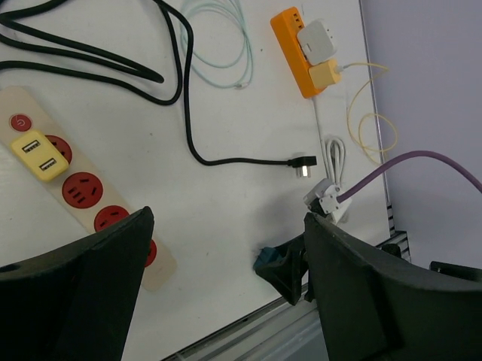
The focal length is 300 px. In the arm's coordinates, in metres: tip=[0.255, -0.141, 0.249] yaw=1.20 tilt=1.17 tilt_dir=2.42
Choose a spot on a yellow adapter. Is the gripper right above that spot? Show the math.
Yellow adapter: pixel (38, 154)
Where the gripper would land: (102, 221)
Offset right in the image ~ -0.072 m
Offset up in the image ~ 0.051 m
Image right, in the arm's axes = (cos(yaw), sin(yaw)) = (cos(1.20), sin(1.20)) = (0.362, 0.932)
Image up, in the arm's axes = (-sin(yaw), cos(yaw)) = (-0.932, 0.362)
Move = offset right * image right + offset up * image up = -0.072 * (0.362, 0.932) + 0.051 * (-0.932, 0.362) = (-0.074, -0.049) m
Goal = tip + move = (0.255, -0.141) + (-0.074, -0.049) = (0.181, -0.190) m
Distance to move = sqrt((-0.074)**2 + (-0.049)**2) = 0.089 m
Lined up (within 0.02 m)? 0.089 >= 0.02, so no
